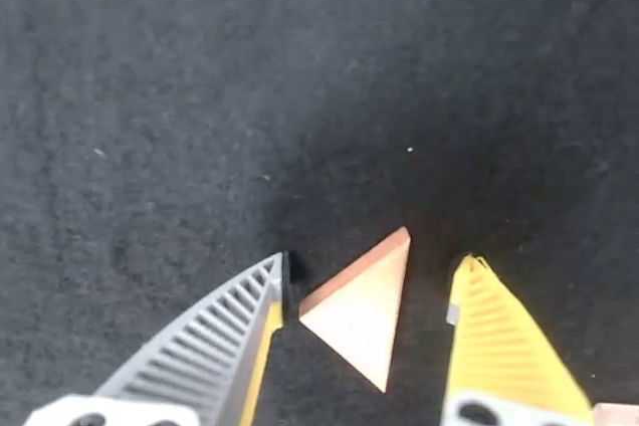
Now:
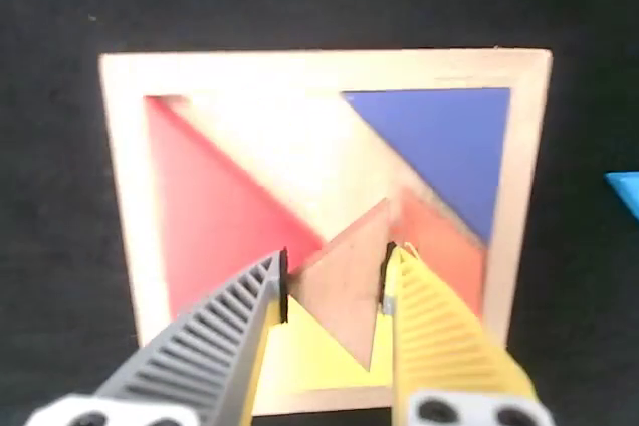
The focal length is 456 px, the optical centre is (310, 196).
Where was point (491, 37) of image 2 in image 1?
out of view
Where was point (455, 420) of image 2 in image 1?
on the gripper
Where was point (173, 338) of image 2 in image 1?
on the gripper
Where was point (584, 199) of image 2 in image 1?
out of view
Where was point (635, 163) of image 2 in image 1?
out of view
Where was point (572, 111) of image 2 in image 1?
out of view
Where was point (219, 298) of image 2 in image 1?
on the gripper
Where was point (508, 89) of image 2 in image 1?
out of view
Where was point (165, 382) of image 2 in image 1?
on the gripper
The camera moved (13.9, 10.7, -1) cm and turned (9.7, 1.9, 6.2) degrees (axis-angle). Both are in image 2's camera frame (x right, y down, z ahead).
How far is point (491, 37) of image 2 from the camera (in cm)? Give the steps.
Match in image 1: out of view, so can't triangulate
Estimated depth ≈ 13.0 cm
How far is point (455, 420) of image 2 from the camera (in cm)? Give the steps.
Match in image 1: it moves with the camera, so can't triangulate
Estimated depth ≈ 7.2 cm
